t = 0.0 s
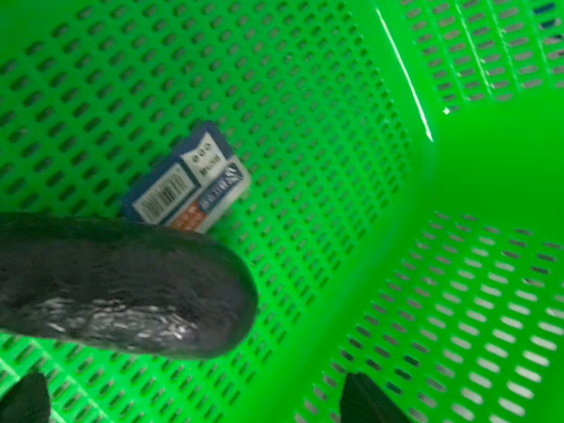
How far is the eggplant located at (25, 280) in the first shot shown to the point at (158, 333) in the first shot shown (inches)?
The 3D distance between the eggplant located at (25, 280) in the first shot shown and the point at (158, 333) in the first shot shown comes to 1.7 inches.

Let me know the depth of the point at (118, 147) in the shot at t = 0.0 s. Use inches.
The point at (118, 147) in the shot at t = 0.0 s has a depth from the camera of 5.8 inches.

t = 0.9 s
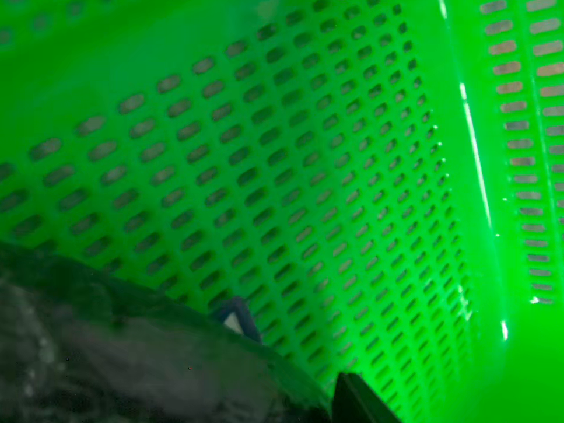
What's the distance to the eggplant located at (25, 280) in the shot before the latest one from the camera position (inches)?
The camera's distance to the eggplant located at (25, 280) in the shot before the latest one comes out to 4.1 inches.

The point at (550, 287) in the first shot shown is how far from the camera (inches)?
The range from the camera to the point at (550, 287) in the first shot shown is 7.8 inches.

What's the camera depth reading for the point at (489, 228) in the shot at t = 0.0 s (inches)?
The point at (489, 228) in the shot at t = 0.0 s is at a depth of 9.0 inches.

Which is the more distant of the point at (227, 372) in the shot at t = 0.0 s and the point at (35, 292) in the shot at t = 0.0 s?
Between the point at (227, 372) in the shot at t = 0.0 s and the point at (35, 292) in the shot at t = 0.0 s, the more distant from the lens is the point at (227, 372) in the shot at t = 0.0 s.

